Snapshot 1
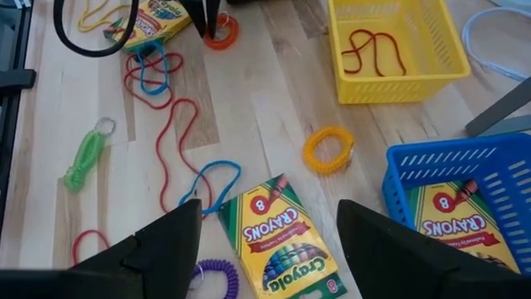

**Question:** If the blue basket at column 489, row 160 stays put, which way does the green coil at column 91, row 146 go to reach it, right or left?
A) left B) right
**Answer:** B

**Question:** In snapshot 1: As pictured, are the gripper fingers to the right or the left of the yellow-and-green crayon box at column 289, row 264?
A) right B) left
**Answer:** B

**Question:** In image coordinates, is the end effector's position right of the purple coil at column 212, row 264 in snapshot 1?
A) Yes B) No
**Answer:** A

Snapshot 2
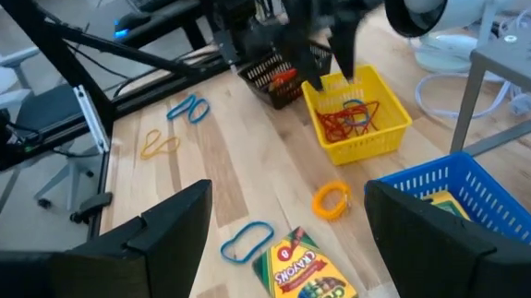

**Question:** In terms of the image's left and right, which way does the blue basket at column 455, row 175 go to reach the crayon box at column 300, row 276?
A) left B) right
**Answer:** A

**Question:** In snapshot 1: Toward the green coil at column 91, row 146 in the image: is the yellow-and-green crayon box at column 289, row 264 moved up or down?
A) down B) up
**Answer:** B

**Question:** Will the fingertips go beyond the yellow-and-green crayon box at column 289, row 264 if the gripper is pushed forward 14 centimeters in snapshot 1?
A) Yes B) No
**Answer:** A

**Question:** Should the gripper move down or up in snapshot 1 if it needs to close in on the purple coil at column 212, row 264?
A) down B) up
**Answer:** A

